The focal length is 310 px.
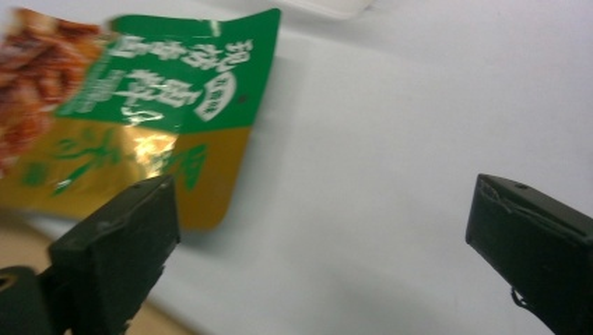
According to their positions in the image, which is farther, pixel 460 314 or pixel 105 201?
pixel 105 201

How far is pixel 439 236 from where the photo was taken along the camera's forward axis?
0.159 meters

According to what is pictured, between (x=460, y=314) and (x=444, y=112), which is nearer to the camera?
(x=460, y=314)

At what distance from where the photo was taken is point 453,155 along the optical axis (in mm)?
185

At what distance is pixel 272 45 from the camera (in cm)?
20.8

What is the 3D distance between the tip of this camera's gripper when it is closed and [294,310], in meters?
0.069

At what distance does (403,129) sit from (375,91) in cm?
3.7

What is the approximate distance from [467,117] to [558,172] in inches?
2.30

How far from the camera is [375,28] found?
0.834 ft

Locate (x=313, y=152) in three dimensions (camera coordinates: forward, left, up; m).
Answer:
(0.189, -0.011, 0.009)

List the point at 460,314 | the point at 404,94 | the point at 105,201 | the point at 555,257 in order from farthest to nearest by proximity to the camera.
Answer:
the point at 404,94, the point at 105,201, the point at 460,314, the point at 555,257

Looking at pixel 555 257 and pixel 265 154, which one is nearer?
pixel 555 257

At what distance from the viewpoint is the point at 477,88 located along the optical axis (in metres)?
0.213

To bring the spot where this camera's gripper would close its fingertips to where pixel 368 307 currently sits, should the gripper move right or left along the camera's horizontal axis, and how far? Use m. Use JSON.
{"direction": "right", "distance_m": 0.025}

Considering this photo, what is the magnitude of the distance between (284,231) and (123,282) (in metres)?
0.104

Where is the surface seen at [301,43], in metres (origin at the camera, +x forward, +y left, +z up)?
(0.247, -0.004, 0.100)

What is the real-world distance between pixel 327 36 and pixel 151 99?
14.6 centimetres

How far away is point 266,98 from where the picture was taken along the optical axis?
8.47 inches

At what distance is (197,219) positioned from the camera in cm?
14.8

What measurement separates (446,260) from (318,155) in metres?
0.090

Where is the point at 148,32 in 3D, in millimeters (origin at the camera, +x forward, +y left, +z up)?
(229, 112, 102)

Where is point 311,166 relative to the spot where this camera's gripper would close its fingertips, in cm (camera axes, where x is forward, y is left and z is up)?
(7.2, 0.0, 0.7)

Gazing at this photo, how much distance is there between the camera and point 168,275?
152mm

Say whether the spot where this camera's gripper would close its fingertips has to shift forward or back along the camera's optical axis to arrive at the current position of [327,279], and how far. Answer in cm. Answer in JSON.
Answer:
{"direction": "forward", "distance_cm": 3.7}

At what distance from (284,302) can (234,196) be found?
0.064 metres

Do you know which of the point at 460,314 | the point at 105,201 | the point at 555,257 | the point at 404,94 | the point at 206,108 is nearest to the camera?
the point at 555,257

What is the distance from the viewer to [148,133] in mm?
183
